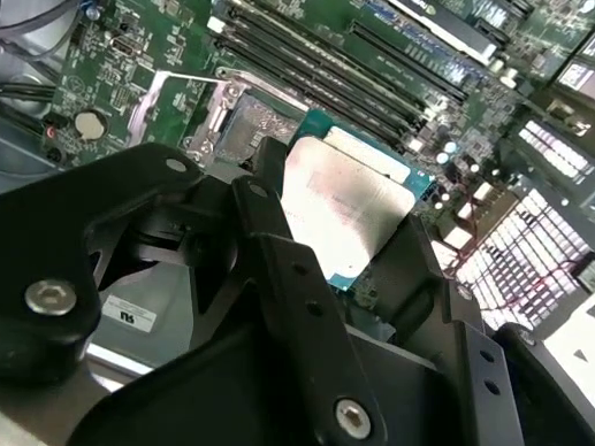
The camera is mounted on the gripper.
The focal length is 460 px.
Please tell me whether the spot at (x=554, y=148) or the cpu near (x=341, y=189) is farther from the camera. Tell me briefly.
The spot at (x=554, y=148), by depth.
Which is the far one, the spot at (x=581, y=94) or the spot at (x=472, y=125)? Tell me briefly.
The spot at (x=472, y=125) is more distant.
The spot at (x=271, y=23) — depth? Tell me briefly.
I'd say 29 centimetres.
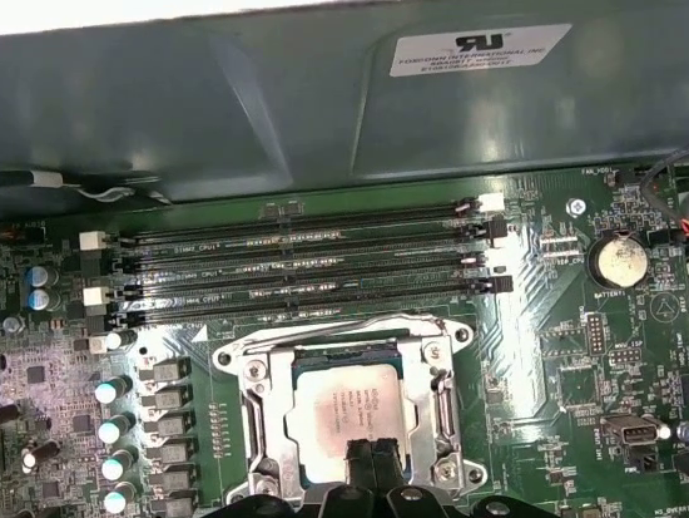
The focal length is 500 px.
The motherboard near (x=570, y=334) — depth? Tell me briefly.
I'd say 20 centimetres.
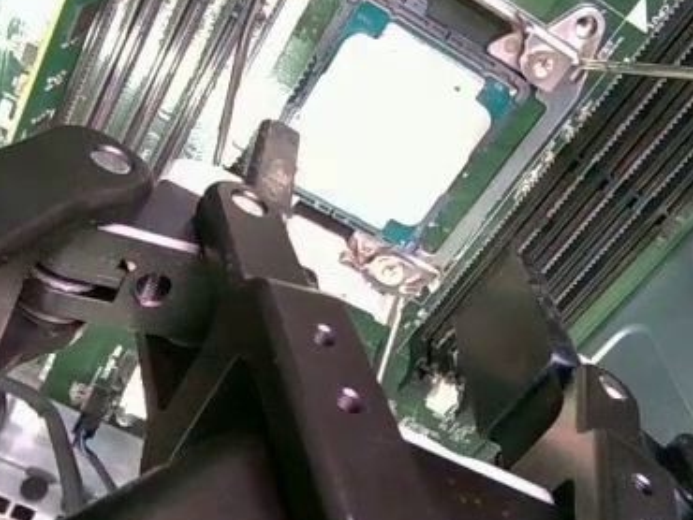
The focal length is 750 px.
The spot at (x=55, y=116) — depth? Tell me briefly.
I'd say 19 centimetres.
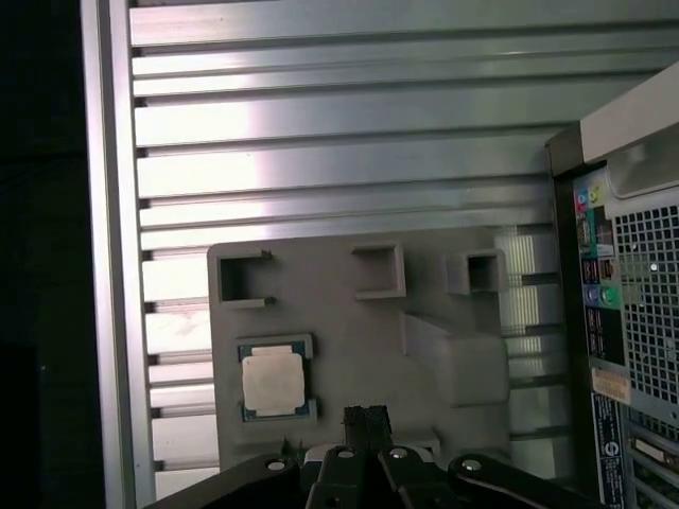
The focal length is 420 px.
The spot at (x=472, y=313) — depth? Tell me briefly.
I'd say 32 centimetres.
